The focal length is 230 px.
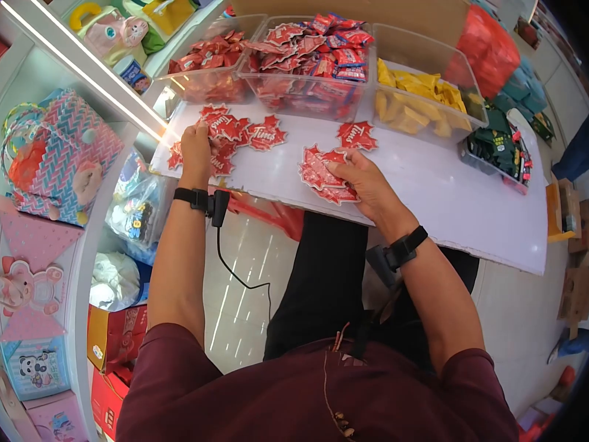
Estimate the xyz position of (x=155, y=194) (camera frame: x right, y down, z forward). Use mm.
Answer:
(-434, -84, 614)

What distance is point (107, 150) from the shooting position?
13.57 inches

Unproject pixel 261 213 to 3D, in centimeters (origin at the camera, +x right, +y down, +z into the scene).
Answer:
(-11.2, -2.7, 77.5)

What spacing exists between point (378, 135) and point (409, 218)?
227 millimetres

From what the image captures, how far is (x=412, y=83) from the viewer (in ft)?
1.248

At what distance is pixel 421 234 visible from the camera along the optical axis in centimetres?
30.2

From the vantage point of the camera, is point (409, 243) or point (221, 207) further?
point (221, 207)

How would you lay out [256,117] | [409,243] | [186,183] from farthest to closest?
[256,117] → [186,183] → [409,243]

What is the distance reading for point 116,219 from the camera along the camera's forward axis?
0.529 meters

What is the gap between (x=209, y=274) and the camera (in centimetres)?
115.5

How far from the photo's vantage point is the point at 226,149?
0.479 metres

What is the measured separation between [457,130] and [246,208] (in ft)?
2.265

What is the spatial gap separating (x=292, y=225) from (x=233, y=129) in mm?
389

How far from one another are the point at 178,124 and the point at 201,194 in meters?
0.319

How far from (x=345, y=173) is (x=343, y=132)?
159 millimetres

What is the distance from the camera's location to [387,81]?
1.217ft

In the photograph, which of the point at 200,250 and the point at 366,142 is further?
the point at 366,142

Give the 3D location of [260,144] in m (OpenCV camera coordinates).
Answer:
(-0.074, -0.169, 0.477)

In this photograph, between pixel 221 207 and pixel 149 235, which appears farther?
pixel 149 235

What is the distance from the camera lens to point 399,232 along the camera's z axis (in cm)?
31.0

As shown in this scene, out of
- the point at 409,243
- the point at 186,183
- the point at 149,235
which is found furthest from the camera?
the point at 149,235

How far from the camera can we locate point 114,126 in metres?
0.384

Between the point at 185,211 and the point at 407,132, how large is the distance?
48.2 cm
